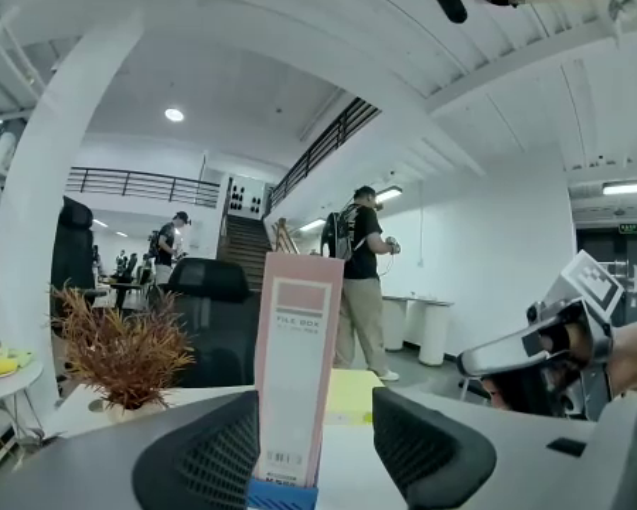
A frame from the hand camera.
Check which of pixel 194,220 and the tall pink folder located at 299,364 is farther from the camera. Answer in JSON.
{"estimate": "pixel 194,220"}
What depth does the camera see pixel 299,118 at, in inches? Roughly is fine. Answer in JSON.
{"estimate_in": 187}
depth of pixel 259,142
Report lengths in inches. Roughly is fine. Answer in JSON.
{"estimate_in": 220}
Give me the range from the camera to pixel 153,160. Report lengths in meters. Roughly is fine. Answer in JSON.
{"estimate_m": 4.71}
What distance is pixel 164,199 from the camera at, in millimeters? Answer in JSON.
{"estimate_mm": 4934}
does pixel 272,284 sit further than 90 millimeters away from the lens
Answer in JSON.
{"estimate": true}
